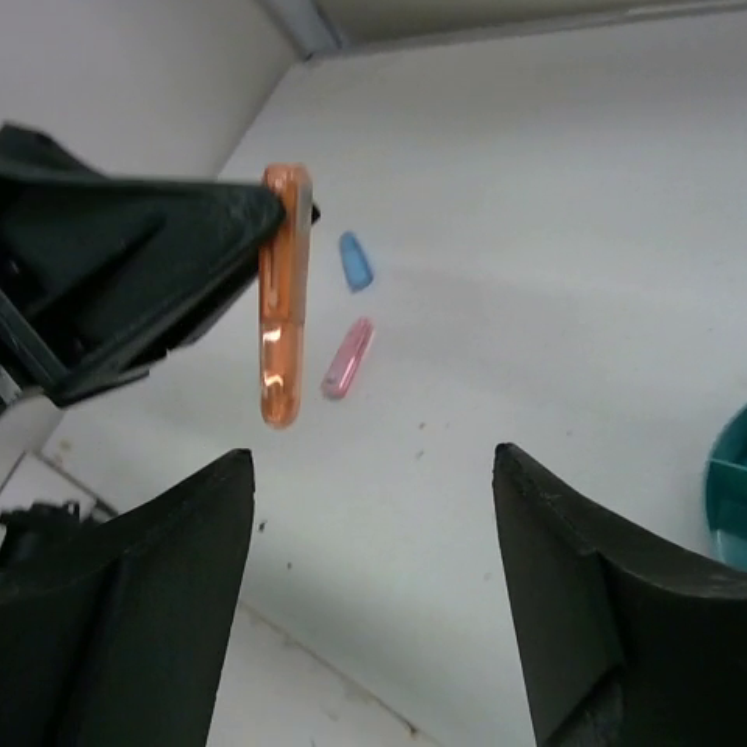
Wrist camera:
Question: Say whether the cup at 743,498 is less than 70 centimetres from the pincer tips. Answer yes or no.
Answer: yes

